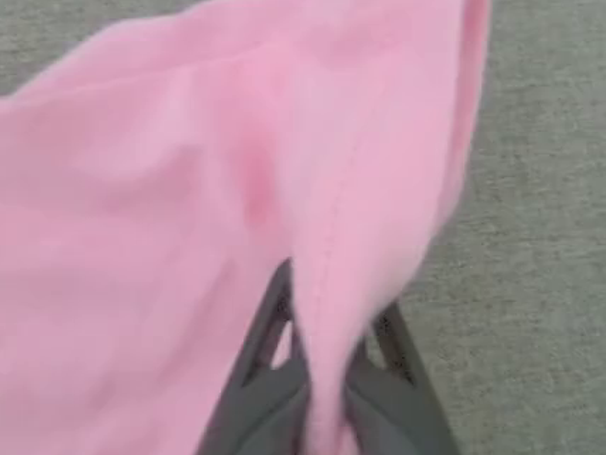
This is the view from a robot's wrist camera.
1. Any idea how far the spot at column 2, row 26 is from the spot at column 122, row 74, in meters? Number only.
0.033
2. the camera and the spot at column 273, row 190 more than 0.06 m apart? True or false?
true
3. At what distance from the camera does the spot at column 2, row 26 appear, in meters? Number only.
0.159
